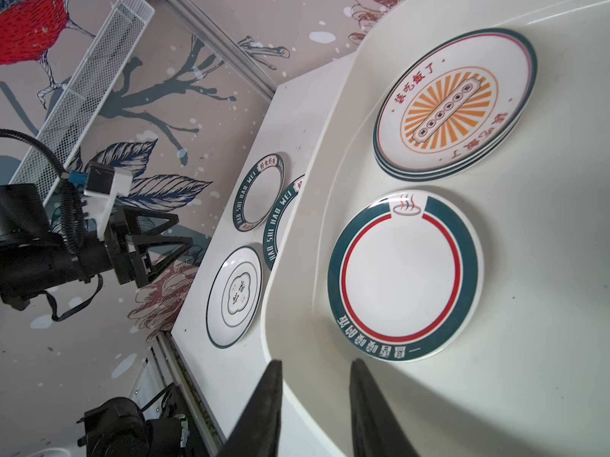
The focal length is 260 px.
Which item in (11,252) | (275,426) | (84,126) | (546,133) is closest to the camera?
(275,426)

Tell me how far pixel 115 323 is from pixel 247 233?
0.413 m

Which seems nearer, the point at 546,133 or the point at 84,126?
the point at 546,133

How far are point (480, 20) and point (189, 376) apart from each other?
748mm

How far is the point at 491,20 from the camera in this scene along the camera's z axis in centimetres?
29.0

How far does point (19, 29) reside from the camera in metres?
0.496

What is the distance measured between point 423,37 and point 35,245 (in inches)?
22.31

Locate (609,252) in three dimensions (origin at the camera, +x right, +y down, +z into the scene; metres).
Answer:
(0.228, 0.017, 0.183)

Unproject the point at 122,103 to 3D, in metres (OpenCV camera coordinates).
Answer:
(-0.418, -0.272, 0.606)

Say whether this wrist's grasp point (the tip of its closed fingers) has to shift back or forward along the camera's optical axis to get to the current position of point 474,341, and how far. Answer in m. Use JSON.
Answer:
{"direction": "forward", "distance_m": 0.126}

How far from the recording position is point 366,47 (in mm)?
357

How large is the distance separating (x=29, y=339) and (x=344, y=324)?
0.697m

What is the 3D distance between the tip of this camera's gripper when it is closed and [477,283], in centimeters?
19.5

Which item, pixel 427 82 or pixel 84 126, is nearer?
pixel 427 82

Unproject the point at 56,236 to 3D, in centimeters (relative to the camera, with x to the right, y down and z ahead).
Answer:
(-32.4, 1.0, 35.0)

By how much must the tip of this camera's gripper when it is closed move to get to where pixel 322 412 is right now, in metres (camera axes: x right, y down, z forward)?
(0.013, 0.099, 0.128)

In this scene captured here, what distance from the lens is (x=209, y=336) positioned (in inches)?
19.79

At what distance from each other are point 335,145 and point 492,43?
0.205m

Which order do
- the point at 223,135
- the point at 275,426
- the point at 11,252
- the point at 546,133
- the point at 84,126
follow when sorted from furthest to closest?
1. the point at 223,135
2. the point at 84,126
3. the point at 11,252
4. the point at 546,133
5. the point at 275,426

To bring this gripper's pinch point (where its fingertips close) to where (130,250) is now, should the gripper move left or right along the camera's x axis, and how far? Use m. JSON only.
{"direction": "left", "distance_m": 0.247}

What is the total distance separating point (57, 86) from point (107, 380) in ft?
2.107

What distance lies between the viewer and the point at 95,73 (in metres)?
0.537

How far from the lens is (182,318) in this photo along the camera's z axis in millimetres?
657

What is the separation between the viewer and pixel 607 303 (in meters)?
0.176

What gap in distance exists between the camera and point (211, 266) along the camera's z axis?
643mm

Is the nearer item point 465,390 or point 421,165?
point 465,390

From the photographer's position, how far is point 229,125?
0.759 m
